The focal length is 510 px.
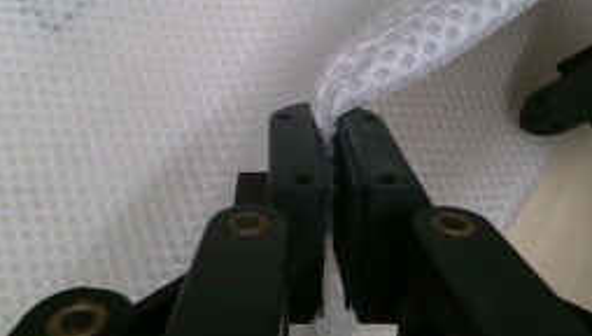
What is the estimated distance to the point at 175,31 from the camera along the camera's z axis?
0.169 metres

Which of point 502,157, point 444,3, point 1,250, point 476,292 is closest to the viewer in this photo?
point 476,292

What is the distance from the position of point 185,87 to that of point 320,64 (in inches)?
1.86

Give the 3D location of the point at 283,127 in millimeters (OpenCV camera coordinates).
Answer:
(-3, -8, 102)

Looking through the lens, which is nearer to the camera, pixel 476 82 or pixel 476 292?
pixel 476 292

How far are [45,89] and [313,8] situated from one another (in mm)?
94

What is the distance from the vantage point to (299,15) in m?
0.179

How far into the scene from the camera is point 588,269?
0.182 metres

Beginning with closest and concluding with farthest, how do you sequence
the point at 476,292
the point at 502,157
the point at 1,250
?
the point at 476,292
the point at 1,250
the point at 502,157

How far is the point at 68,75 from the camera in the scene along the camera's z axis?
159mm

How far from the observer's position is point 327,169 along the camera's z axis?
0.100m

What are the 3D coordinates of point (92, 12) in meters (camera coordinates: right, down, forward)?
(-0.068, -0.052, 0.165)

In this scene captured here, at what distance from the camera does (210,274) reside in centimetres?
6.5

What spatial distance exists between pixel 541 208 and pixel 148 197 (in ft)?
0.450

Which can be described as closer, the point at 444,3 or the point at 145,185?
the point at 444,3

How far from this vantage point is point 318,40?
0.178 meters

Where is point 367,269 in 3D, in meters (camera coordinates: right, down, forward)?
(0.012, 0.017, 0.084)

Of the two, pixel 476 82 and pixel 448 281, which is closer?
pixel 448 281

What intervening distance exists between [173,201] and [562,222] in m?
0.137

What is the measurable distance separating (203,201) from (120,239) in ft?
0.090

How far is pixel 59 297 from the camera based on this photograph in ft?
0.210

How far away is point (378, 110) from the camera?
0.176m

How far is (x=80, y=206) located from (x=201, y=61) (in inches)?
2.37
